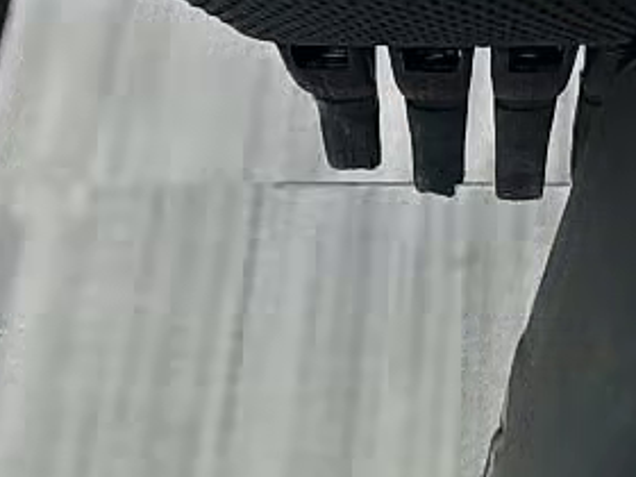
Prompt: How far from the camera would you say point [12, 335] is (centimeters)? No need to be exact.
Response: 80 cm

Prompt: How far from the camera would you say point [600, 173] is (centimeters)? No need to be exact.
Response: 7 cm

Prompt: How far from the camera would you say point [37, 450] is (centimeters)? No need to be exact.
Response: 76 cm

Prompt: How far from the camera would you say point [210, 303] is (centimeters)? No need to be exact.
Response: 73 cm

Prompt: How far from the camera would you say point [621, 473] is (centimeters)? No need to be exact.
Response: 7 cm

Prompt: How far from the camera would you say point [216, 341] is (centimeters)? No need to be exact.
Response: 72 cm

